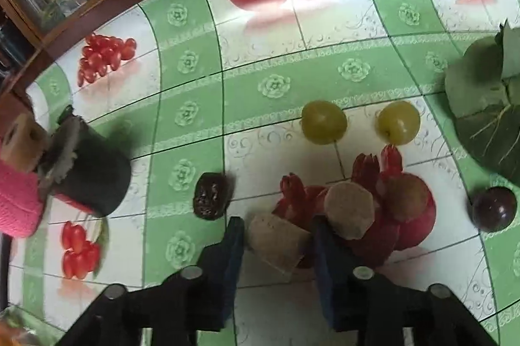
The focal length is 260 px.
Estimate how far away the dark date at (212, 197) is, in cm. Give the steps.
Real span ≈ 2.7 cm
Edge pixels: (207, 220), (218, 171)
Apparent span = sqrt((218 - 207)^2 + (220 - 171)^2) = 50 px
Depth = focal length * real span / apparent span = 260 * 2.7 / 50 = 14.0 cm
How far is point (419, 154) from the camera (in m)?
0.131
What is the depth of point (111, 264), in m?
0.139
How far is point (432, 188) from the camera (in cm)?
12.0
